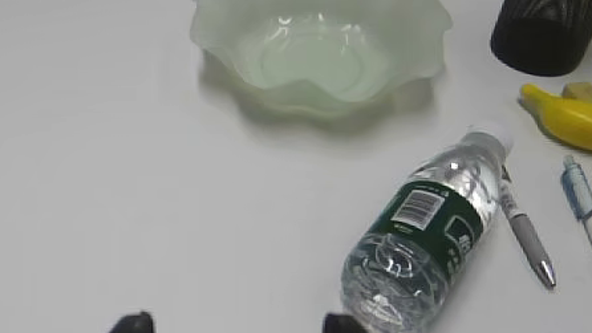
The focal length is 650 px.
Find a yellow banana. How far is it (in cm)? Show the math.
Position in the image: (576, 122)
Edges: (578, 146), (587, 101)
Size in pixels = √((587 − 578)² + (146 − 101)²) = 46 px
Physical size ≈ 3.6 cm
Depth = focal length × physical size ÷ size in pixels = 650 × 3.6 ÷ 46 = 50.9 cm
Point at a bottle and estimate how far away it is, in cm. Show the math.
Position in the image: (400, 272)
Edges: (392, 201), (471, 247)
Size in pixels = √((471 − 392)² + (247 − 201)²) = 91 px
Physical size ≈ 5.3 cm
Depth = focal length × physical size ÷ size in pixels = 650 × 5.3 ÷ 91 = 37.9 cm
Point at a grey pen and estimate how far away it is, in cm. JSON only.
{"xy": [574, 179], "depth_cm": 47.4}
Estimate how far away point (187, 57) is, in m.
0.586
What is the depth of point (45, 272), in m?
0.428
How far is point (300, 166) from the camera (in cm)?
49.4
